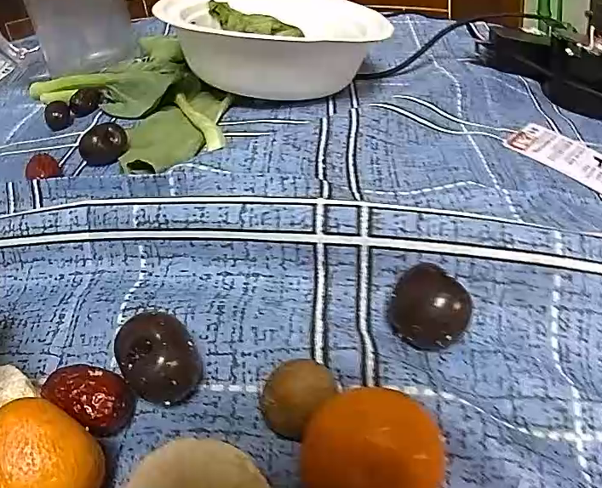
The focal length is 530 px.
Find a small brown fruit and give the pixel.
295,396
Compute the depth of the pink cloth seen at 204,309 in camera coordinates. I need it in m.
not in this picture
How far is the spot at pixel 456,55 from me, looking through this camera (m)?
~0.415 m
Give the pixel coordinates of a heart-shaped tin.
heart-shaped tin not visible
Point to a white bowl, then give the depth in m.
277,53, 0.282 m
